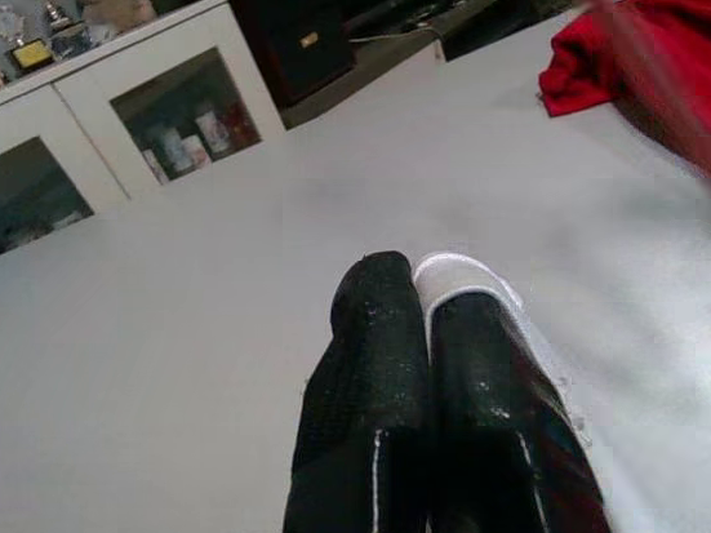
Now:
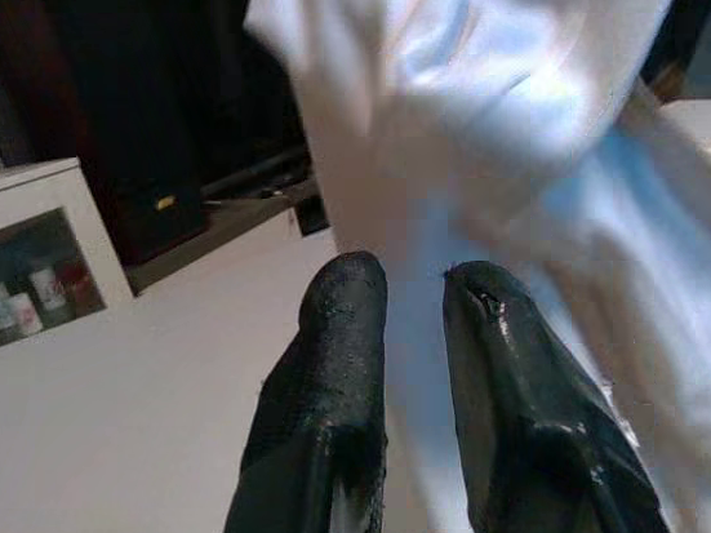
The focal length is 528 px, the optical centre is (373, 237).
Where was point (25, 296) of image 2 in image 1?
[195, 138]
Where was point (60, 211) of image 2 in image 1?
[214, 51]
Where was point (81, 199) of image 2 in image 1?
[233, 37]
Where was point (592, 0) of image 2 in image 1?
out of view
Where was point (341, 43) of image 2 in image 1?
out of view
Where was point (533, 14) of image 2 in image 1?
out of view
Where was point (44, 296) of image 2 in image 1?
[210, 139]
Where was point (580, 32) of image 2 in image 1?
out of view
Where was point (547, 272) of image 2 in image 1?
out of view
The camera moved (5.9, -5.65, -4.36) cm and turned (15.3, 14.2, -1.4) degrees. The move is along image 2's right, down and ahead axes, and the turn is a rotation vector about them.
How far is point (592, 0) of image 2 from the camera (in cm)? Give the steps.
In image 1: out of view, so can't triangulate
Estimated depth: about 9.3 cm
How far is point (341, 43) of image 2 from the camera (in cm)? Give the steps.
In image 1: out of view, so can't triangulate
Estimated depth: about 12.6 cm
